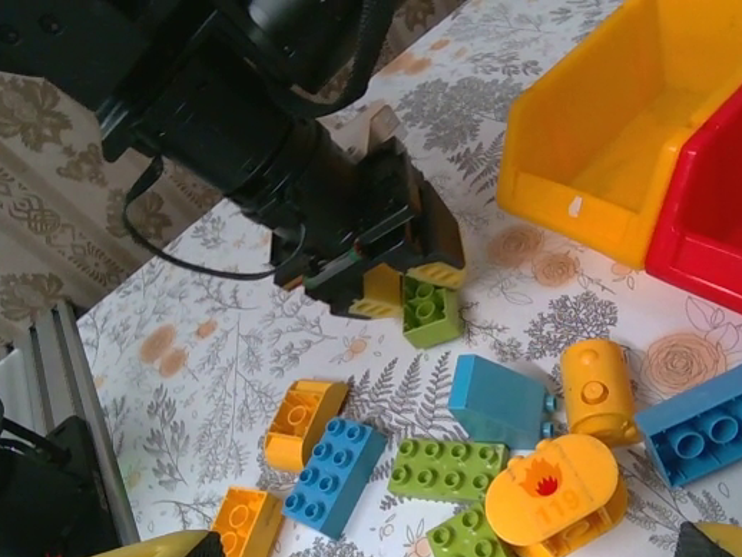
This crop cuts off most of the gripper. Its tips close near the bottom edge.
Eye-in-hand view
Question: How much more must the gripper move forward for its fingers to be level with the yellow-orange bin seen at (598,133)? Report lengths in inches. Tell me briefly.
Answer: About 13.8 inches.

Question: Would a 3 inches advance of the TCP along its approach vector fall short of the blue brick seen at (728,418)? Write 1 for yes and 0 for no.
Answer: 1

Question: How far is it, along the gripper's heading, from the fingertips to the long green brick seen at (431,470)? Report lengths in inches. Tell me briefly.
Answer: It's 6.9 inches.

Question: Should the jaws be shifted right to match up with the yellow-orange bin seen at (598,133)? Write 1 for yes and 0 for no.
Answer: 1

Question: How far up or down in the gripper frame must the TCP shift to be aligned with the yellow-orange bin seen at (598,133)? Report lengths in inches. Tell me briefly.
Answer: Go 1.5 inches up.

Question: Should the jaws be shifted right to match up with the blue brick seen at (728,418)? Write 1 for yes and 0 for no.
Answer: 1

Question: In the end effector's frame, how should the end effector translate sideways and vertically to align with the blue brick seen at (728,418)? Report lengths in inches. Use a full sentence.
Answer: It's 5.0 inches right and 2.5 inches down in the gripper's frame.

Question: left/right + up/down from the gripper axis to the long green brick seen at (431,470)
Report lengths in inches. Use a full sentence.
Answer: It's 0.2 inches left and 4.7 inches down in the gripper's frame.

